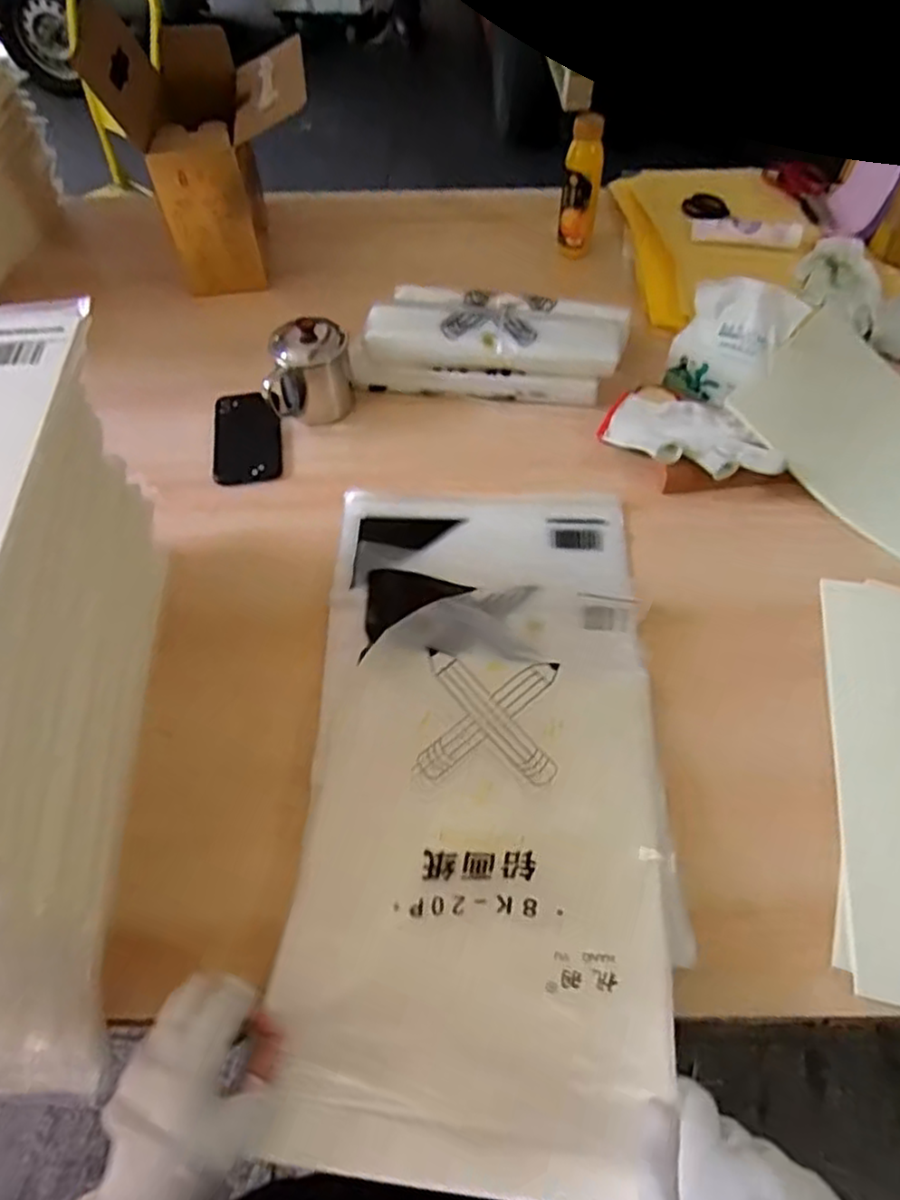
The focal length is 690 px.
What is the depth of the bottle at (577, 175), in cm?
98.9
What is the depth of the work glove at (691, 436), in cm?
76.6
